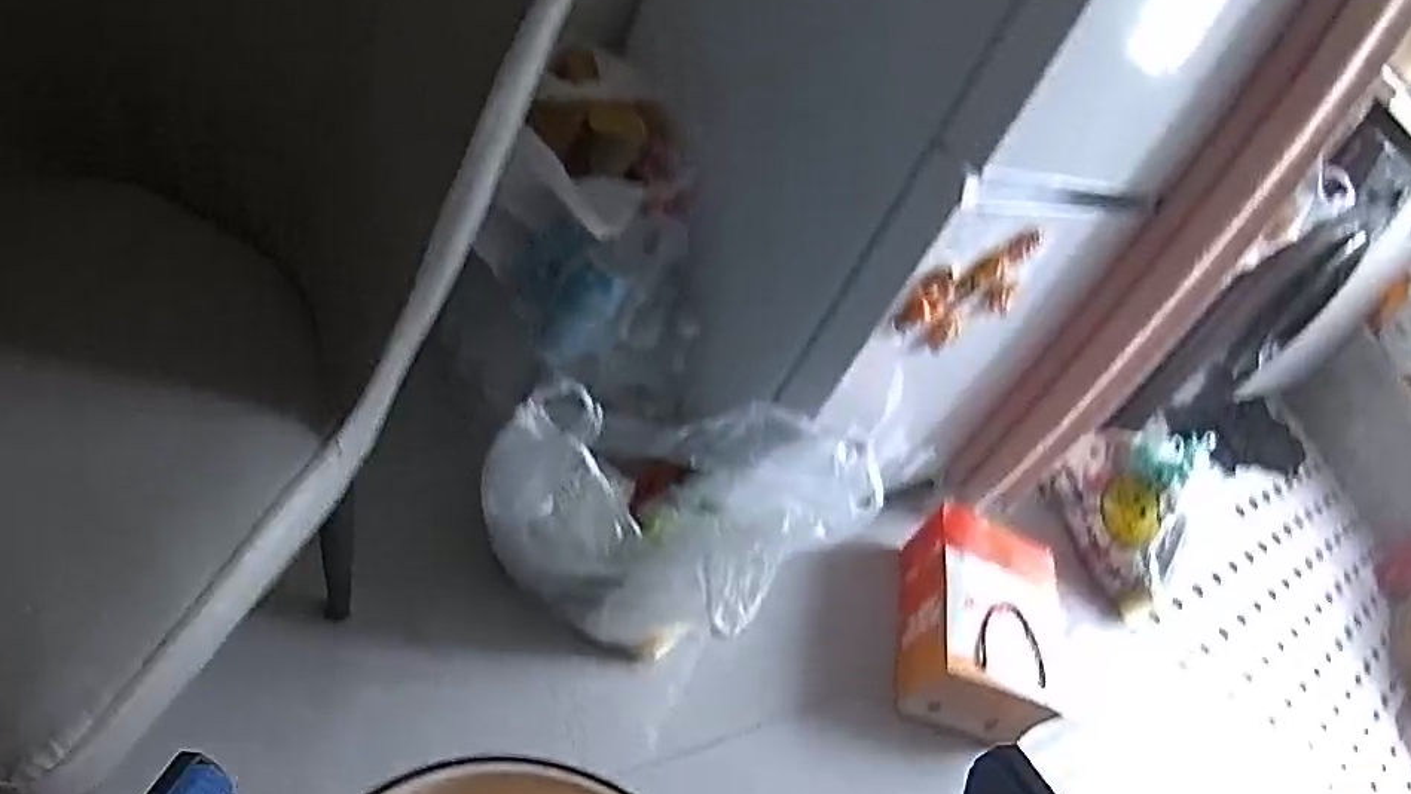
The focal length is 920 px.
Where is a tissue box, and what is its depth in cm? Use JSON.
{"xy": [979, 588], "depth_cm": 108.2}
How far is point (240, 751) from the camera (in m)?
0.81
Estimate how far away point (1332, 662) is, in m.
1.48
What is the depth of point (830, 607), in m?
1.15
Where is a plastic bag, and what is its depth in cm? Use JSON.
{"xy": [656, 547], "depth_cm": 89.7}
